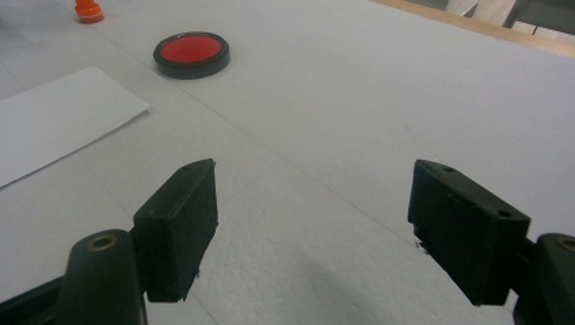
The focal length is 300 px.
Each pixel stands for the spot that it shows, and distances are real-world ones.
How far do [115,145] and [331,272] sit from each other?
0.164m

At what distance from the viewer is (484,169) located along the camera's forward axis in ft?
0.621

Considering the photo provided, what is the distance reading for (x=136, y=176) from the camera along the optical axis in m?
0.182

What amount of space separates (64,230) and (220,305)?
0.096 meters

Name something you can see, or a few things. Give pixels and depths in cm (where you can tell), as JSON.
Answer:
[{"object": "black case", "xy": [190, 56], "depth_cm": 26.3}, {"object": "small orange stamp", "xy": [87, 12]}]

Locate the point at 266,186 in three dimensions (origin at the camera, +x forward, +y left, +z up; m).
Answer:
(0.178, 0.012, -0.015)

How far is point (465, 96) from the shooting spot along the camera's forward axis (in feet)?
0.803

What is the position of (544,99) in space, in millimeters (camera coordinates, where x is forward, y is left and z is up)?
(244, -214, 52)

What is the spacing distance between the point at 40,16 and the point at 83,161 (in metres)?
0.280

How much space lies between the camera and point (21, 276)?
0.139 meters

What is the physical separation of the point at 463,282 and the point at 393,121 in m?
0.163

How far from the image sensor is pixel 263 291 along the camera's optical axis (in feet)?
0.446

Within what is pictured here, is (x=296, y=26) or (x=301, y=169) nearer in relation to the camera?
(x=301, y=169)

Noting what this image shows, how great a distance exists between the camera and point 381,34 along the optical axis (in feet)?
1.066

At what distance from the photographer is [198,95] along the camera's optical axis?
0.794ft

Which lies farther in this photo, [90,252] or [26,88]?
[26,88]

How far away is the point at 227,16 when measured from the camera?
13.93 inches

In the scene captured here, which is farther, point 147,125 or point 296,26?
point 296,26
